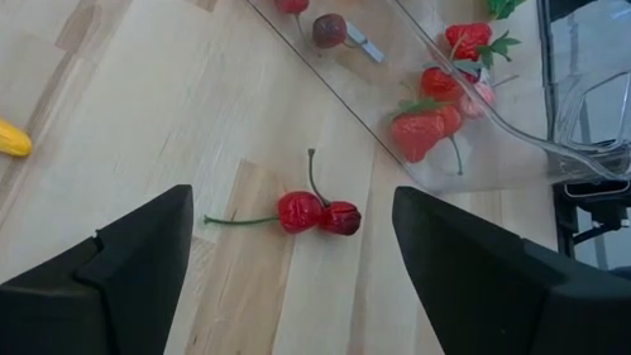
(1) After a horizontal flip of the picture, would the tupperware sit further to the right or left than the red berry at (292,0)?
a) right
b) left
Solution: b)
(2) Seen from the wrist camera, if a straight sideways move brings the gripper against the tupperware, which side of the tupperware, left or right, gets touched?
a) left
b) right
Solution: a)
